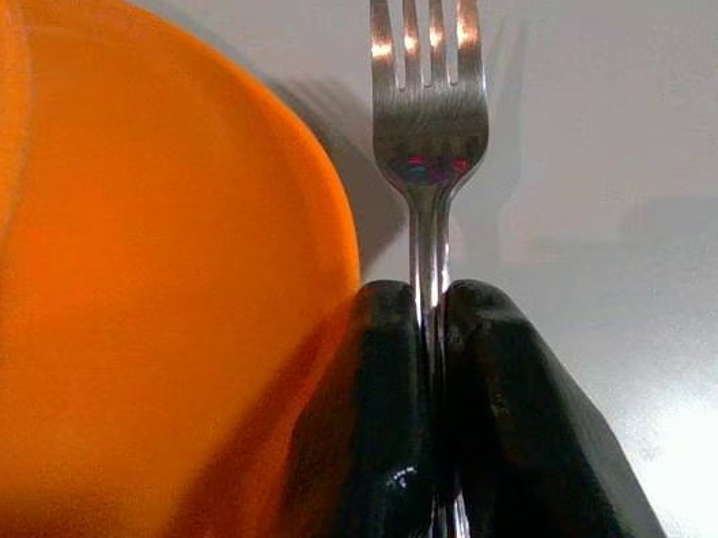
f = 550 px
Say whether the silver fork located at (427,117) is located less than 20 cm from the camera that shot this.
yes
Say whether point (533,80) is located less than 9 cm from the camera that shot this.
no
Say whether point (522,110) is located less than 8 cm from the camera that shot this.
no
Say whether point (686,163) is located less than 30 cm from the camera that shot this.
yes
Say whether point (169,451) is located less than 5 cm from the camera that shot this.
no
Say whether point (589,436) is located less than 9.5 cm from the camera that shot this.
yes
